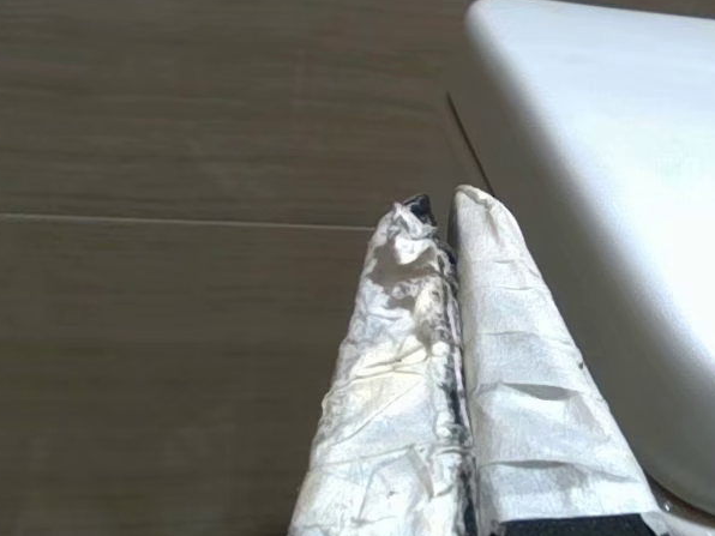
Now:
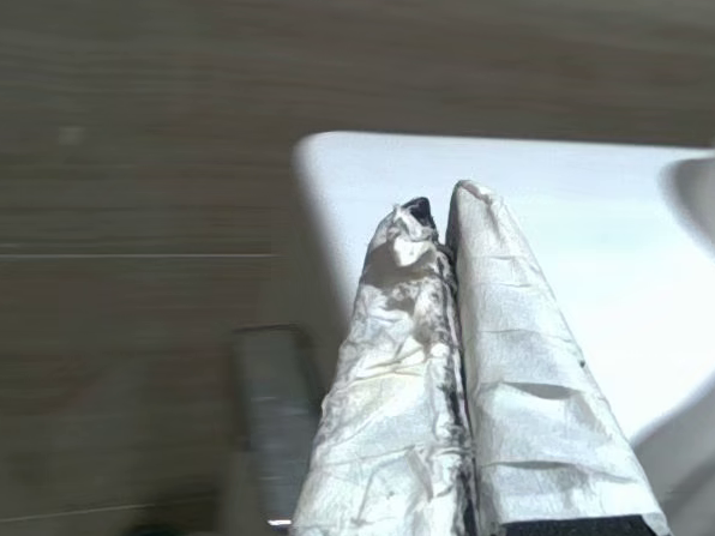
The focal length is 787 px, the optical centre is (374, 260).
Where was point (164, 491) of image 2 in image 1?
[271, 530]
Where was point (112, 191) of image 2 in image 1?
[215, 134]
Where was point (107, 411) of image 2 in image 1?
[206, 426]
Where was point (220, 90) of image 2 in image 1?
out of view
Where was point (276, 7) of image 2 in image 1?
out of view
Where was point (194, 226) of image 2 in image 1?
[315, 185]
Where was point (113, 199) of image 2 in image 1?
[217, 146]
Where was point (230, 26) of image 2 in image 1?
out of view
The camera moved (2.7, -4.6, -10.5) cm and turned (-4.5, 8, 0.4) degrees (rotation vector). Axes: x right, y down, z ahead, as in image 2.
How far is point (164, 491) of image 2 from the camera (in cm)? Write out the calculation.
Same point in image 1: (271, 530)
Lens distortion: small
Corrected for the turn = (271, 530) rotated by (4.5, -8, -0.4) degrees = (162, 470)
Shift in y = 470 − 491 = -21 px
Pixels from centre = 470 − 260 = 210 px
Depth = (focal length × move down − pixels from centre × move ahead) / shift = (787 × (-4.6) − 210 × (-10.5)) / (-21) = (-3620.2 − (-2205)) / (-21) = -1415.2 / (-21) = 67.4 cm
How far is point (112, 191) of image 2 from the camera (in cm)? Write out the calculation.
Same point in image 1: (215, 134)
Lens distortion: small
Corrected for the turn = (215, 134) rotated by (4.5, -8, -0.4) degrees = (92, 65)
Shift in y = 65 − 191 = -126 px
Pixels from centre = 65 − 260 = -195 px
Depth = (focal length × move down − pixels from centre × move ahead) / shift = (787 × (-4.6) − (-195) × (-10.5)) / (-126) = (-3620.2 − 2047.5) / (-126) = -5667.7 / (-126) = 45.0 cm
